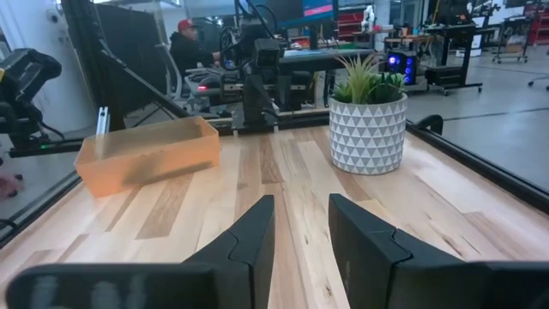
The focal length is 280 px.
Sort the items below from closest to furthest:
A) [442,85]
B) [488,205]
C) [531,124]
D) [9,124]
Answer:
[488,205]
[9,124]
[531,124]
[442,85]

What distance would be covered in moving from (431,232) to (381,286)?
1.061 feet

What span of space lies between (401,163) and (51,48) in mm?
4474

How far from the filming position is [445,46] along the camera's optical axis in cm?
425.7

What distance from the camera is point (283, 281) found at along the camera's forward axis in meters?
0.29

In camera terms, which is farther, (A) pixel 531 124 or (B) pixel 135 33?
(B) pixel 135 33

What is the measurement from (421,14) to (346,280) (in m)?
5.38

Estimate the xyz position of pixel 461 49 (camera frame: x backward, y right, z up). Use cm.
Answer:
(-427.2, 287.8, 165.1)

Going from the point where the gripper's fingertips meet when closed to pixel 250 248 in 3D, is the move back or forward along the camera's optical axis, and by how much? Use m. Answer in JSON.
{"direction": "back", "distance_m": 0.045}

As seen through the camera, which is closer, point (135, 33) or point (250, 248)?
point (250, 248)

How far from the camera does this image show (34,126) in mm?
723

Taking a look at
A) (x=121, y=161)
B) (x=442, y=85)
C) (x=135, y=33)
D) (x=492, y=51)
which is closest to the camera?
(x=121, y=161)

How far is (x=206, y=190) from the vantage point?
47.6 centimetres

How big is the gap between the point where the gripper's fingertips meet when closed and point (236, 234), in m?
0.04

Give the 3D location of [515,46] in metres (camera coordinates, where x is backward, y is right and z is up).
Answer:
(-4.688, 4.090, 1.855)

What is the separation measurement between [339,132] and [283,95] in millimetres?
151

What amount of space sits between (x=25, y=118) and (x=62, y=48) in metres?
3.77

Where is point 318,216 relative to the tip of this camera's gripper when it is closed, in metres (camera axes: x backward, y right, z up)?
(-0.274, 0.049, -0.065)

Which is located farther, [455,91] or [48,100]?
[455,91]

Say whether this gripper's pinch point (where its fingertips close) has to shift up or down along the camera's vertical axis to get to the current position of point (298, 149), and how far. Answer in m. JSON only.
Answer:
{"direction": "up", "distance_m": 0.032}

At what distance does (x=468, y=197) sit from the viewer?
1.289 feet

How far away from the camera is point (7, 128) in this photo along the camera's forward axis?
0.68 meters

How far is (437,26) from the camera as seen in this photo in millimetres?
4118

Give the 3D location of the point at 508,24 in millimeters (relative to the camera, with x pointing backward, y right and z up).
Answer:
(-4579, 3865, 2182)

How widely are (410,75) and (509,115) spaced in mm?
1601

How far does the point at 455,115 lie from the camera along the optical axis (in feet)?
10.64

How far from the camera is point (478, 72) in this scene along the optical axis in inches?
191.24
